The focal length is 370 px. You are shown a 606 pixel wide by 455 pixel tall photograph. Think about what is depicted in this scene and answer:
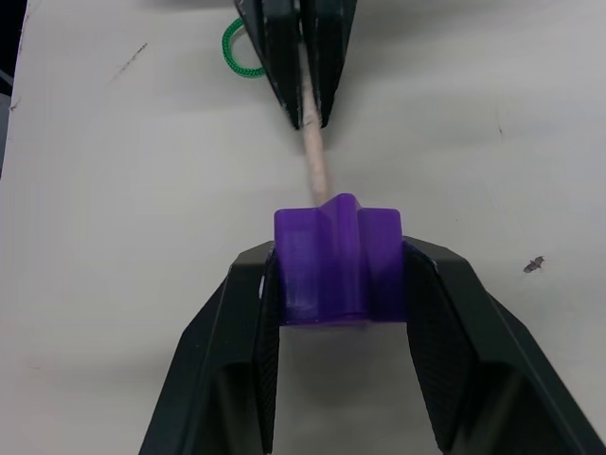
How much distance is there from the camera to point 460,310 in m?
0.064

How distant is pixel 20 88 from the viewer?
13.4 centimetres

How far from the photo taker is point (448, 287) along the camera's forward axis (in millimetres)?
68

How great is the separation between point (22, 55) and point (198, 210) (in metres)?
0.099

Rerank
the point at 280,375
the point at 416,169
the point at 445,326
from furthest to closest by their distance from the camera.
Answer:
the point at 416,169, the point at 280,375, the point at 445,326

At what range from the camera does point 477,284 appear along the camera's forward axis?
6.9 cm

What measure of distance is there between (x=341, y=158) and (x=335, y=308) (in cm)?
5.8

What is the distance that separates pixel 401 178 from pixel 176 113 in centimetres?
8.0

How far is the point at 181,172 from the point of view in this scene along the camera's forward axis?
0.121 metres

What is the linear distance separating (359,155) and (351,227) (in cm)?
4.6

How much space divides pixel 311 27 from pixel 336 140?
3.5 cm

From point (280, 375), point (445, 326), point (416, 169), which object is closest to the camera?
point (445, 326)

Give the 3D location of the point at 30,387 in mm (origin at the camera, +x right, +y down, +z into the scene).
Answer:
(-74, 44, 99)

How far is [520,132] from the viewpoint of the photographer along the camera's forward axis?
126 mm

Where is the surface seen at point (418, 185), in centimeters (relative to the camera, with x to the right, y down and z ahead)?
(3.7, -1.3, 11.8)

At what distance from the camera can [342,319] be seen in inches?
3.09

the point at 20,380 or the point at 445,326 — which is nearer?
the point at 445,326

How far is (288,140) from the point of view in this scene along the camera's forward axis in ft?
0.405

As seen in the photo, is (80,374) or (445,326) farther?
(80,374)

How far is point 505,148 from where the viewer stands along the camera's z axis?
0.123 meters

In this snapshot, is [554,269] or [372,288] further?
[554,269]

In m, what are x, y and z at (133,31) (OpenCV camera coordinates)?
(-0.066, -0.075, 0.142)

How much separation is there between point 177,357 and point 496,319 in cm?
5.4
